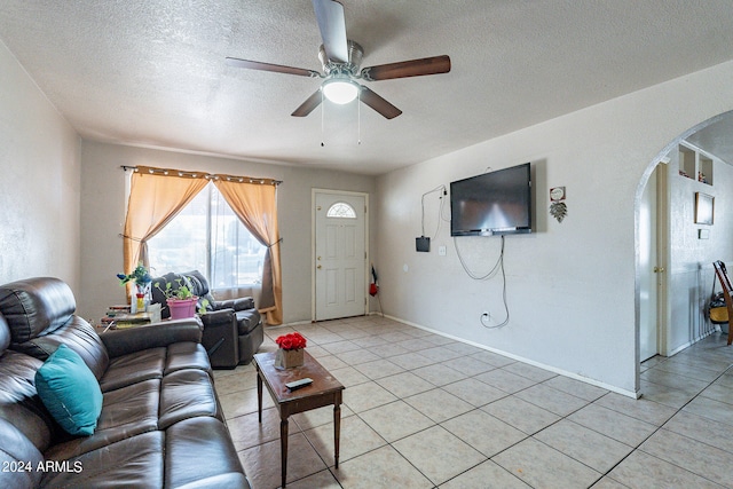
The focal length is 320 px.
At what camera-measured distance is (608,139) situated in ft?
9.17

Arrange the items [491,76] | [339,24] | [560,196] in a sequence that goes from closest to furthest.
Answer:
[339,24]
[491,76]
[560,196]

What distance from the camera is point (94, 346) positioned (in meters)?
2.10

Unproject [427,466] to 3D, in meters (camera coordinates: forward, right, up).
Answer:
(1.84, 0.36, -1.29)

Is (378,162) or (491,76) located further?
(378,162)

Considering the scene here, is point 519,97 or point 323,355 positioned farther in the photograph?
point 323,355

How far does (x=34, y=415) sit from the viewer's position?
4.34 feet

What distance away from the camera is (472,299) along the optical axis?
159 inches

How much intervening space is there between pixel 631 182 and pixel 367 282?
160 inches

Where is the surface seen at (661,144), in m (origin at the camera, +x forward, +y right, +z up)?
(2.50, 2.32, 0.78)

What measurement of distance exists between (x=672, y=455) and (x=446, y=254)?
286cm

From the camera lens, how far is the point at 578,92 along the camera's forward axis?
2.64 metres

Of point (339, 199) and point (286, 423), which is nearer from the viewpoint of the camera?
point (286, 423)

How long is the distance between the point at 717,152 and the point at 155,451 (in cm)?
660

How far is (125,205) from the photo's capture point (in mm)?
3988

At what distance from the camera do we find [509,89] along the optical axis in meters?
2.61

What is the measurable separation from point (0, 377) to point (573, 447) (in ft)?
9.88

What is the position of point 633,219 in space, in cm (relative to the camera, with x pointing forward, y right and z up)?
(264, 223, 21)

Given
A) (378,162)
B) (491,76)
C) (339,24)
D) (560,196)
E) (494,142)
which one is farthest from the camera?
(378,162)

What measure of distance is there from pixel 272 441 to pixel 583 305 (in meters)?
2.88

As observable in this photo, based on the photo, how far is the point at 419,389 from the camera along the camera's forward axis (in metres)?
2.80

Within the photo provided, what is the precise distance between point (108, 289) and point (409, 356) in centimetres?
373

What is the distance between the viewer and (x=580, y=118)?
2.99m
